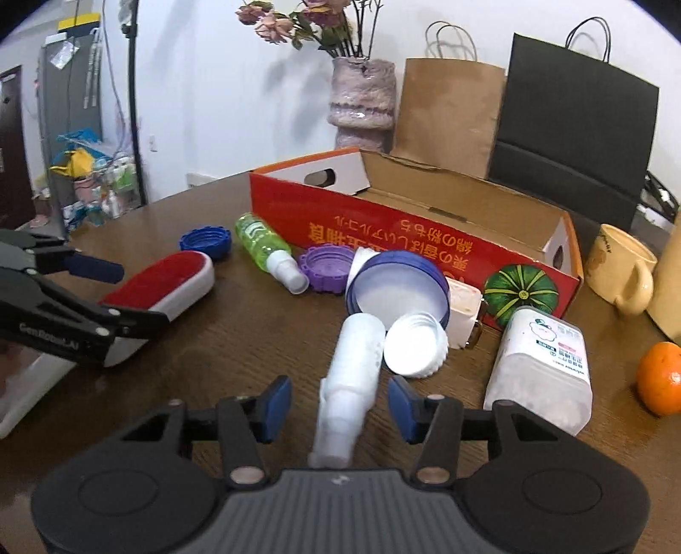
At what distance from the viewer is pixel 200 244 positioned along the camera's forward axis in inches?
11.20

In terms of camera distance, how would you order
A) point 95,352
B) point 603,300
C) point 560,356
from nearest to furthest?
point 95,352
point 560,356
point 603,300

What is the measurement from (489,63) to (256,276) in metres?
0.574

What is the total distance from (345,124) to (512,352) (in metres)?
0.538

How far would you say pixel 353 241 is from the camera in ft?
0.926

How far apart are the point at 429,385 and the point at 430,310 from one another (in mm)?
48

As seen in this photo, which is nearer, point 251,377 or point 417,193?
point 251,377

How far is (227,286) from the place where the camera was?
0.265 m

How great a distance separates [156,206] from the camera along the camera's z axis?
0.429m

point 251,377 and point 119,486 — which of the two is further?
point 251,377

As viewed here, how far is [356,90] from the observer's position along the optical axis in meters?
0.492

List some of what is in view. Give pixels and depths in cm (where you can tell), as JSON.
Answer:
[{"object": "blue-rimmed lid", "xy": [398, 290], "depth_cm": 19.6}, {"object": "white rectangular container", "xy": [543, 370], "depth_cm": 15.4}, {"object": "white cap", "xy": [415, 349], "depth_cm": 18.4}, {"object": "orange", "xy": [659, 376]}, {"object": "cream mug", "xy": [621, 268]}, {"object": "white bottle", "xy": [353, 375], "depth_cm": 15.5}]

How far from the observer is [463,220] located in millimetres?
430

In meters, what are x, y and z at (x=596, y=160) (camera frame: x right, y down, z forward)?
(0.378, -0.218, 0.318)

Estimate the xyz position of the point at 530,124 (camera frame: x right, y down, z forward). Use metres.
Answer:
(0.289, -0.281, 0.362)

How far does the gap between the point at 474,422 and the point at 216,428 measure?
77 mm

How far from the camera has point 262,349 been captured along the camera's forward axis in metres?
0.211

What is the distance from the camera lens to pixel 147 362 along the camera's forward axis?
19.1 centimetres
